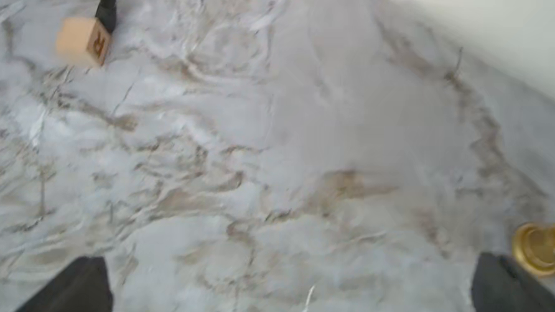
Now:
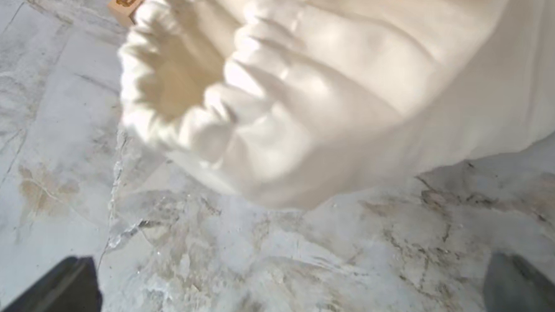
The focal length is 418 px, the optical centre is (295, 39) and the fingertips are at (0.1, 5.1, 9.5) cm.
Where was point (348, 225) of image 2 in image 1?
[164, 285]
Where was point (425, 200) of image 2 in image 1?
[230, 233]
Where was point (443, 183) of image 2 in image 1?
[245, 211]
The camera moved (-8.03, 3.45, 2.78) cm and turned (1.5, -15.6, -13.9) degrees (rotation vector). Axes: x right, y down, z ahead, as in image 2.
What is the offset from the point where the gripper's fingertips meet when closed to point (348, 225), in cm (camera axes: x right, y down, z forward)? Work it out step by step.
Same point in image 1: (164, 285)
Lens distortion: small
Corrected for the turn = (164, 285) rotated by (-1.5, 15.6, 13.9) degrees = (227, 260)
Disparity in x = 227 - 348 = -121 px
Pixels from centre = 227 - 295 = -68 px
Depth = (focal length * move right - pixels from centre * move ahead) / disparity = (418 * (-8.03) - (-68) * 2.78) / (-121) = (-3356.54 - (-189.04)) / (-121) = -3167.5 / (-121) = 26.2 cm
Right of the camera ≈ 3.3 cm
Down from the camera ≈ 10.9 cm
Offset = (right, down, depth) - fingertips = (3.3, 10.9, 26.2) - (0.1, 5.1, 9.5) = (3.2, 5.8, 16.7) cm
Between the fingers? no
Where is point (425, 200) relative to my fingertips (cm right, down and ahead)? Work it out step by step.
Same point in image 1: (230, 233)
Lens distortion: small
Corrected for the turn = (230, 233) rotated by (-1.5, 15.6, 13.9) degrees = (298, 235)
Disparity in x = 298 - 425 = -127 px
Pixels from centre = 298 - 295 = 3 px
Depth = (focal length * move right - pixels from centre * move ahead) / disparity = (418 * (-8.03) - 3 * 2.78) / (-127) = (-3356.54 - 8.34) / (-127) = -3364.88 / (-127) = 26.5 cm
Right of the camera ≈ 8.2 cm
Down from the camera ≈ 9.5 cm
Offset = (right, down, depth) - fingertips = (8.2, 9.5, 26.5) - (0.1, 5.1, 9.5) = (8.1, 4.4, 17.0) cm
Between the fingers? no
